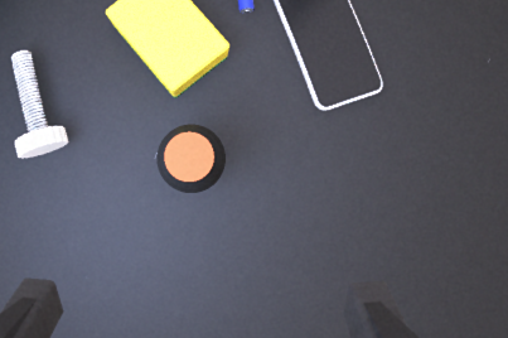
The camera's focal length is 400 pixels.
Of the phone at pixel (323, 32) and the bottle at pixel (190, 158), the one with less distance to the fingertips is the bottle.
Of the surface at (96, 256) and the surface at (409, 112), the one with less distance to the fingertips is the surface at (96, 256).
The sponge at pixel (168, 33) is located 28 centimeters from the end effector's fingertips.
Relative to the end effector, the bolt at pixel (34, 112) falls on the left.
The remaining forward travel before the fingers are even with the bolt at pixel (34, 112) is 24 centimeters.
